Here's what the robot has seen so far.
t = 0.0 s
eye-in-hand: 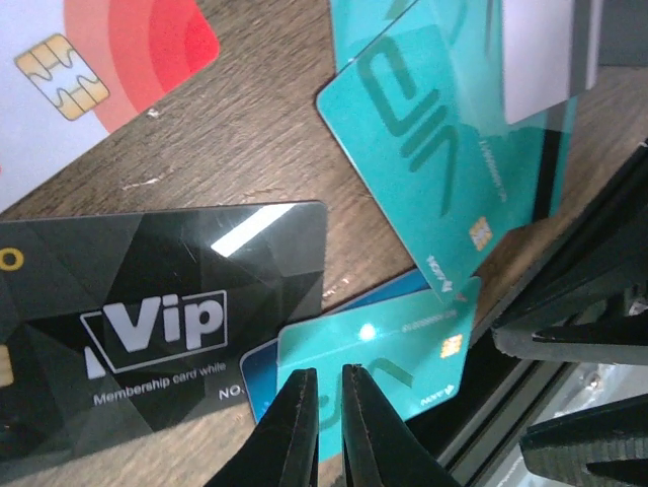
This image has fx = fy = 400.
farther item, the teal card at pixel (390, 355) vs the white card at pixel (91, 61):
the teal card
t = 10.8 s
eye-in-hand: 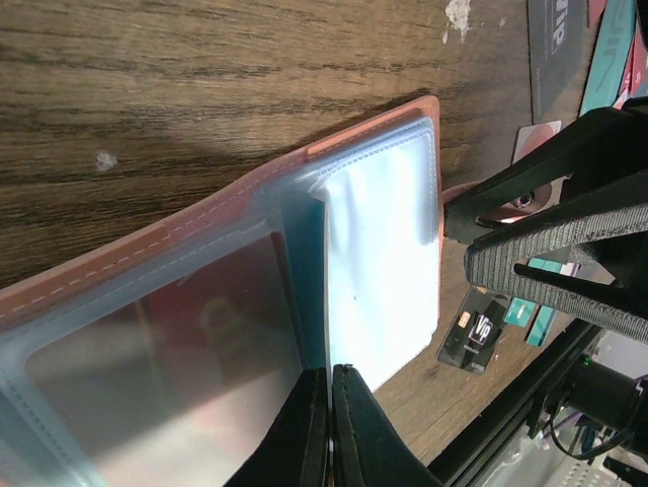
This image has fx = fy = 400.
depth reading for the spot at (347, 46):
106 mm
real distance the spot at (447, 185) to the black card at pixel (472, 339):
118 mm
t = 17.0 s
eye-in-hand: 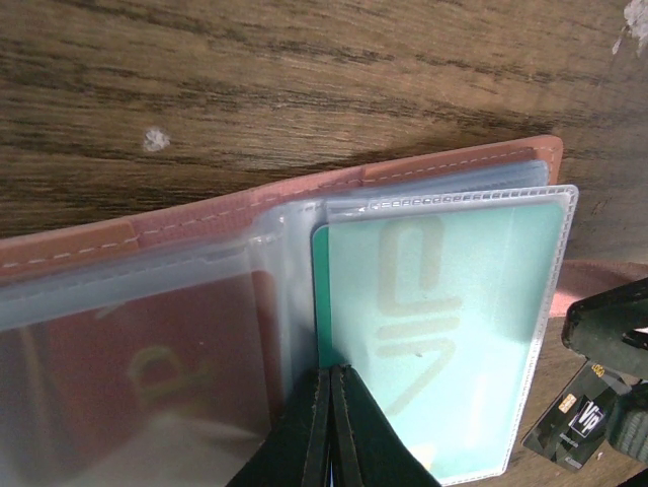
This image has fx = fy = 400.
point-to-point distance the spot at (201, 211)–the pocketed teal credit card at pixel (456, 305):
59 mm
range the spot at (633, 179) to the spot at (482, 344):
83 mm
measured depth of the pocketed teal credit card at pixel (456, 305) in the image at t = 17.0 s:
91 mm
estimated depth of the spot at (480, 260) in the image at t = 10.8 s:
133 mm
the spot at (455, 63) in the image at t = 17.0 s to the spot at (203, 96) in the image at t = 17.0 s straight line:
51 mm
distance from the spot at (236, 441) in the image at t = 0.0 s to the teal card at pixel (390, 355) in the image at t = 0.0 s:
55 mm
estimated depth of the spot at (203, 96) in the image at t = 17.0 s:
62 mm
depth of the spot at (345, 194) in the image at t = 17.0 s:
76 mm
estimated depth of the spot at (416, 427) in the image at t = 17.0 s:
106 mm
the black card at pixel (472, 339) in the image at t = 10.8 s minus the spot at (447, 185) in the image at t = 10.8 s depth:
76 mm
